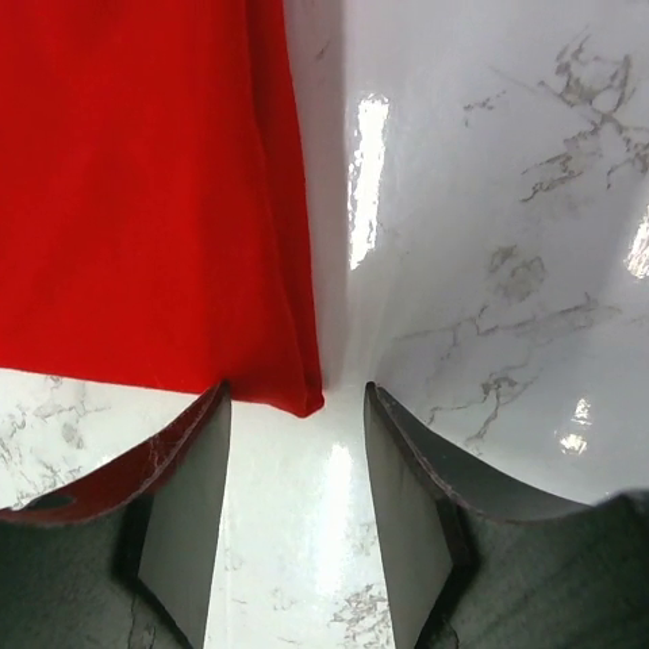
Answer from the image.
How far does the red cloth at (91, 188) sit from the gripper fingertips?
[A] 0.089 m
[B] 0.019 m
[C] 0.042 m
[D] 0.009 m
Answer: [A] 0.089 m
